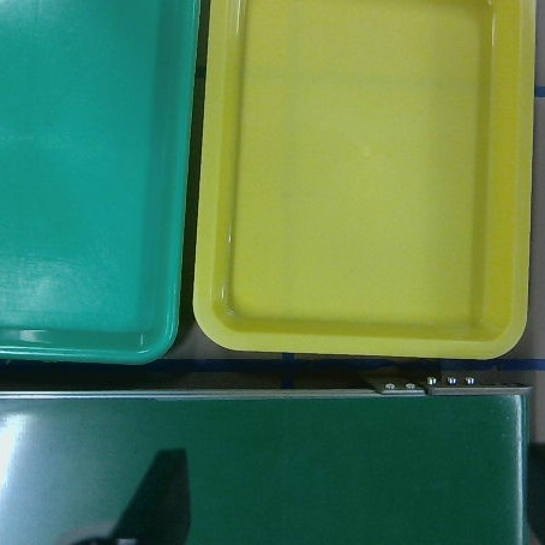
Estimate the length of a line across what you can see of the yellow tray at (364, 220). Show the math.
Actual span ≈ 26.1 cm
Edges: (203, 156), (529, 164)
Apparent span = √((529 − 203)² + (164 − 156)²) = 326 px
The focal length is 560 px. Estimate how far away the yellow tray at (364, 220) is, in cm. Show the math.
Depth = focal length × actual span ÷ apparent span = 560 × 26.1 ÷ 326 = 44.8 cm
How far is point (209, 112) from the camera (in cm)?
42.3
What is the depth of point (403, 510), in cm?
39.0
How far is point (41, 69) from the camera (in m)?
0.436
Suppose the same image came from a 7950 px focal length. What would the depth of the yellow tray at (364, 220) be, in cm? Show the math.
Depth = focal length × actual span ÷ apparent span = 7950 × 26.1 ÷ 326 = 636.5 cm
